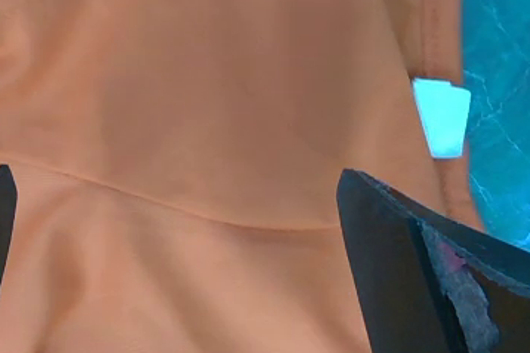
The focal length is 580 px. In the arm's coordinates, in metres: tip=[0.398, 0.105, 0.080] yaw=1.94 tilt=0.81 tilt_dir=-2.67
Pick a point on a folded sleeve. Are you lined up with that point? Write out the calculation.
Folded sleeve: pixel (185, 74)
Going straight down, the gripper lands at: (194, 149)
Error right in the picture ~ -0.003 m
Error up in the picture ~ 0.027 m
Picture right, in the arm's axes = (cos(yaw), sin(yaw)) = (cos(1.94), sin(1.94)) = (-0.361, 0.933)
Picture up, in the arm's axes = (-sin(yaw), cos(yaw)) = (-0.933, -0.361)
Move = error right * picture right + error up * picture up = -0.003 * (-0.361, 0.933) + 0.027 * (-0.933, -0.361) = (-0.024, -0.013) m
Goal = tip + move = (0.398, 0.105) + (-0.024, -0.013) = (0.374, 0.092) m
Distance to move = sqrt((-0.024)**2 + (-0.013)**2) = 0.027 m
Lined up (within 0.02 m)? 0.027 >= 0.02, so no
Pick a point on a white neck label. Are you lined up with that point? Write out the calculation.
White neck label: pixel (440, 119)
Going straight down, the gripper lands at: (194, 149)
Error right in the picture ~ 0.086 m
Error up in the picture ~ 0.012 m
Picture right, in the arm's axes = (cos(yaw), sin(yaw)) = (cos(1.94), sin(1.94)) = (-0.361, 0.933)
Picture up, in the arm's axes = (-sin(yaw), cos(yaw)) = (-0.933, -0.361)
Move = error right * picture right + error up * picture up = 0.086 * (-0.361, 0.933) + 0.012 * (-0.933, -0.361) = (-0.042, 0.076) m
Goal = tip + move = (0.398, 0.105) + (-0.042, 0.076) = (0.356, 0.181) m
Distance to move = sqrt((-0.042)**2 + 0.076**2) = 0.087 m
Lined up (within 0.02 m)? 0.087 >= 0.02, so no
